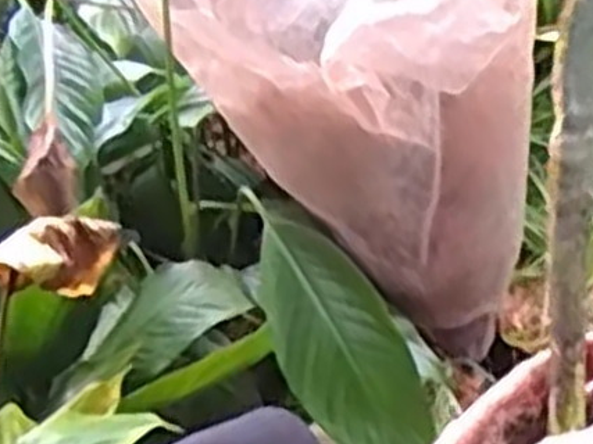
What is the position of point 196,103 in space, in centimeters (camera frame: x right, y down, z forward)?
(-6.8, -8.1, 74.8)

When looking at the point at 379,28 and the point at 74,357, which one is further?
the point at 74,357

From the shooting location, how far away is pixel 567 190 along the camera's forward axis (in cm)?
36.1

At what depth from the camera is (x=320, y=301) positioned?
24.94 inches

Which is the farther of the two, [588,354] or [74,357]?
[74,357]

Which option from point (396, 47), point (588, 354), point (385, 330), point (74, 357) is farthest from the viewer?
point (74, 357)

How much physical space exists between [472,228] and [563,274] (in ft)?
1.204

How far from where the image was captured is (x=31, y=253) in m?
0.538

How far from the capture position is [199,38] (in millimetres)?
669

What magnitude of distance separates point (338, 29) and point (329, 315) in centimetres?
16.5

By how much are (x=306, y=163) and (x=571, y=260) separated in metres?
0.361

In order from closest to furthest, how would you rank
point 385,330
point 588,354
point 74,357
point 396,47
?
point 588,354, point 396,47, point 385,330, point 74,357

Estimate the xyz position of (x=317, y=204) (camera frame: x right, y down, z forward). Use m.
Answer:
(0.014, -0.012, 0.724)

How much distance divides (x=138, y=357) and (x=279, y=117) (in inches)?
6.77

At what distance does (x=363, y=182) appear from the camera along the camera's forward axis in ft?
2.249

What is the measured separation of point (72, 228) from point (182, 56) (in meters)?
0.168

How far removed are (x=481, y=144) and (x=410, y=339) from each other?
0.134 metres

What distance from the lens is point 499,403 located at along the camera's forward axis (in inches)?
14.42

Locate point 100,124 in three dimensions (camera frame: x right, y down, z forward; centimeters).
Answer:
(-13.6, -6.9, 77.5)

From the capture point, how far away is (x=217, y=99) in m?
0.699

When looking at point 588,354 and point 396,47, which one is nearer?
point 588,354

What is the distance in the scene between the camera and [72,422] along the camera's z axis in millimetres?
649

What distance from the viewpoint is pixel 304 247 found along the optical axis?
0.640 meters
